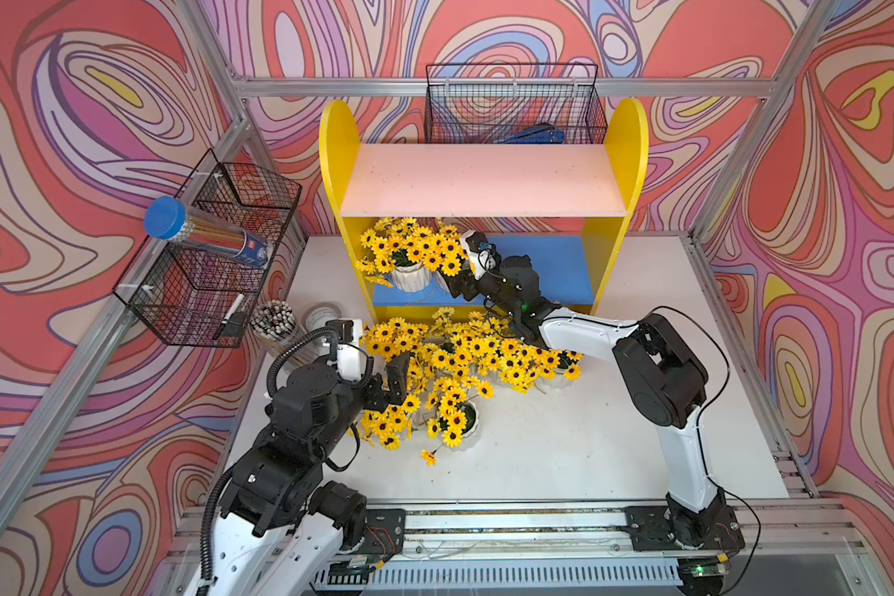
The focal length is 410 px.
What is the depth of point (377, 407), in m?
0.605
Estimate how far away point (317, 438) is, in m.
0.508
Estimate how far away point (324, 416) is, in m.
0.493
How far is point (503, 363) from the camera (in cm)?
82.1
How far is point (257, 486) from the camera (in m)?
0.454
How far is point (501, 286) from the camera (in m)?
0.733
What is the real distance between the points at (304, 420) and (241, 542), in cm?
13.1
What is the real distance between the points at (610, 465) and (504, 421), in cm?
22.6
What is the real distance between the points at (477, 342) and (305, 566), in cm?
43.5
